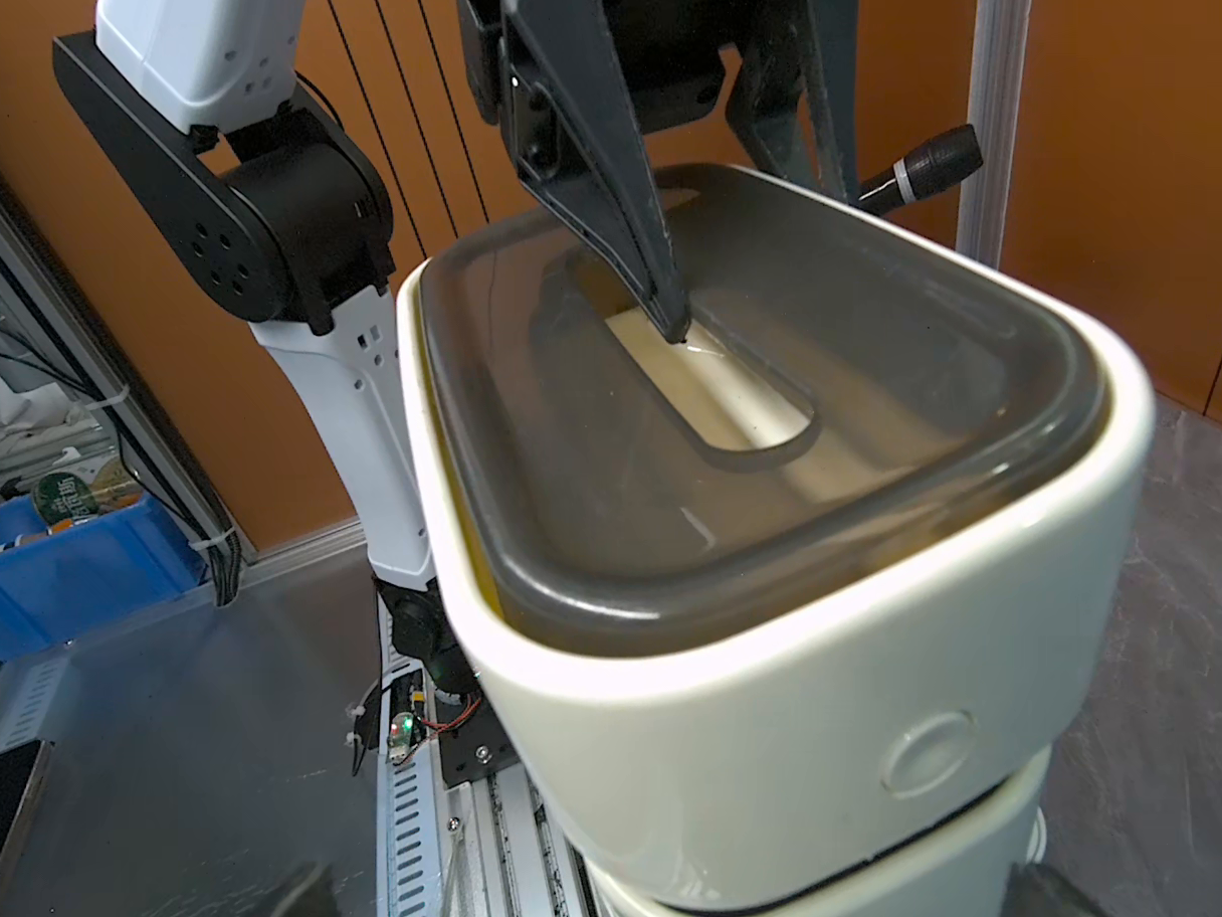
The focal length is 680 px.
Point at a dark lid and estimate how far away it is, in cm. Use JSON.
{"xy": [675, 499], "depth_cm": 10.2}
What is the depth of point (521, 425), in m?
0.125
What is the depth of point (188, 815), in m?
0.550
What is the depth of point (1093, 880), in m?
0.407
